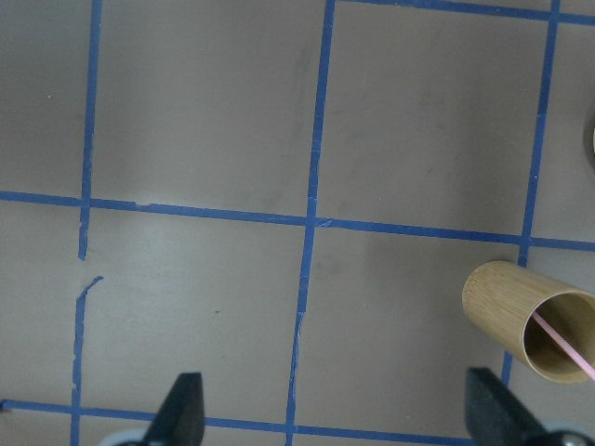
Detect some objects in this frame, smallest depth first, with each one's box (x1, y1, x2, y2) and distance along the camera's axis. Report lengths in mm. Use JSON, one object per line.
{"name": "pink stick", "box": [532, 312, 595, 381], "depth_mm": 370}
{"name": "brown cardboard tube", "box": [462, 261, 595, 384], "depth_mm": 401}

